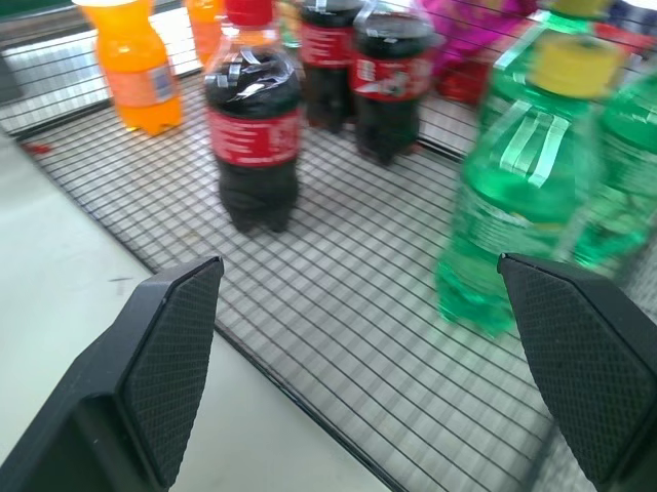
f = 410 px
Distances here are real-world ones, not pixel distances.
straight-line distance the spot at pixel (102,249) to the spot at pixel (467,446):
11 inches
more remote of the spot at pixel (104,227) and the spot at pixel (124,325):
the spot at pixel (104,227)
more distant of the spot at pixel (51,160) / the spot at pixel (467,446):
the spot at pixel (51,160)
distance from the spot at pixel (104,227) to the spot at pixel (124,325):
11 inches
